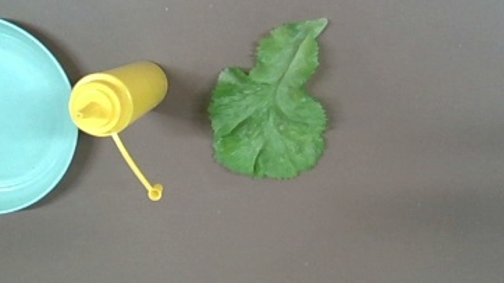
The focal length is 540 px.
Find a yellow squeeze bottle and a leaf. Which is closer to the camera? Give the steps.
Yellow squeeze bottle: pixel (112, 99), depth: about 38.6 cm
Leaf: pixel (269, 127), depth: about 53.2 cm
Comparison: 38.6 < 53.2
Answer: yellow squeeze bottle
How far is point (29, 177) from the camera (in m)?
0.54
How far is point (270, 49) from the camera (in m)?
0.52
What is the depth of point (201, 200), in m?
0.56
